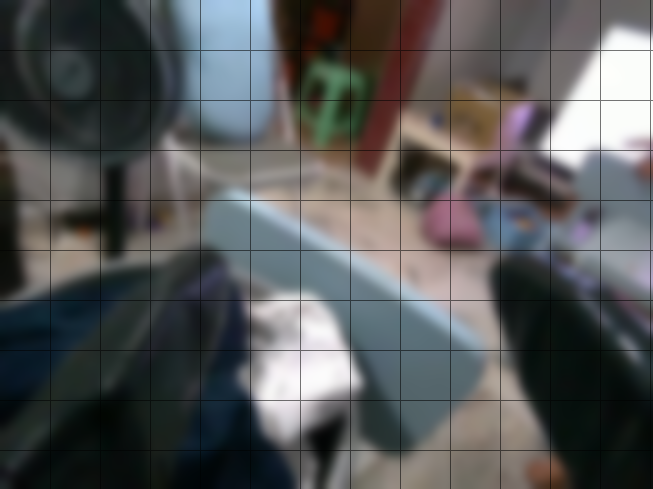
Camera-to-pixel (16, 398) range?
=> The image puts pixel (16, 398) at a depth of 246 mm.
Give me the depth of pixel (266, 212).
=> In camera coordinates, pixel (266, 212) has a depth of 513 mm.
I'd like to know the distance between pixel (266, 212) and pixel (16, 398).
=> Pixel (266, 212) and pixel (16, 398) are 318 mm apart.
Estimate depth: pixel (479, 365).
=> As far as I can tell, pixel (479, 365) is 404 mm from the camera.
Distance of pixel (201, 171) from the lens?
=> The estimated depth of pixel (201, 171) from the camera is 1069 mm.
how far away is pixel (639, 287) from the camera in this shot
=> The image puts pixel (639, 287) at a depth of 1076 mm.
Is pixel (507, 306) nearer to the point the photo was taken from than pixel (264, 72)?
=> yes
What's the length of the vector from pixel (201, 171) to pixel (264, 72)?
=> Between pixel (201, 171) and pixel (264, 72), the distance is 400 mm.
